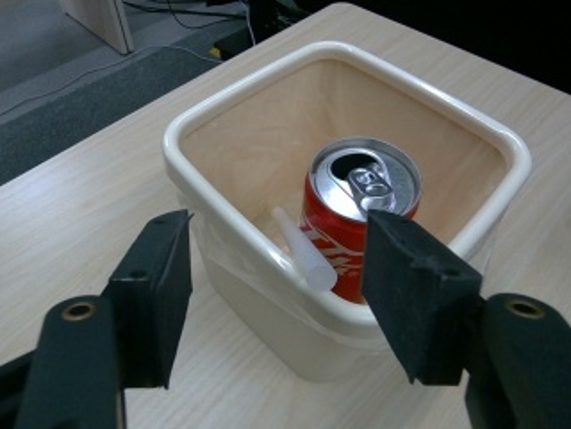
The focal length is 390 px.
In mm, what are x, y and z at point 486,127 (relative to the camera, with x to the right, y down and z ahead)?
(112, -49, 228)

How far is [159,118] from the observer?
1.429ft

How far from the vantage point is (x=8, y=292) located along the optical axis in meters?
0.30

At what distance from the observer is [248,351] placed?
0.29 metres

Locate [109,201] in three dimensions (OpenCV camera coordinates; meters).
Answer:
(-0.172, -0.013, 0.363)

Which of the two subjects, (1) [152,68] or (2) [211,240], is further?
(1) [152,68]

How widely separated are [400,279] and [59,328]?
6.5 centimetres

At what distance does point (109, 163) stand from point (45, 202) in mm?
74

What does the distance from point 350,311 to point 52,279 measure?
272mm

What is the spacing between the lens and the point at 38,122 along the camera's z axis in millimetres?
1310

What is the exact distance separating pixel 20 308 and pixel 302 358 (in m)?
0.23

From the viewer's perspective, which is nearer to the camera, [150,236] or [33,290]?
[150,236]

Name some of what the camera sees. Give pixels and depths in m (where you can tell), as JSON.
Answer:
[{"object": "red drink can", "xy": [354, 210], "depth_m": 0.185}, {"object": "white straw", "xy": [304, 256]}, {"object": "cream square bin", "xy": [425, 88], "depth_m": 0.244}]

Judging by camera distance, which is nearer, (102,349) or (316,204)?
(102,349)

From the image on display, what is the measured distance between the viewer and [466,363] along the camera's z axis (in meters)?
0.07

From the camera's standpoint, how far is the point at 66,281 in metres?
0.31

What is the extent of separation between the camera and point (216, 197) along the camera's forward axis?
0.605 ft

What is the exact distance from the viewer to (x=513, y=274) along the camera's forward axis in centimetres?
34.5
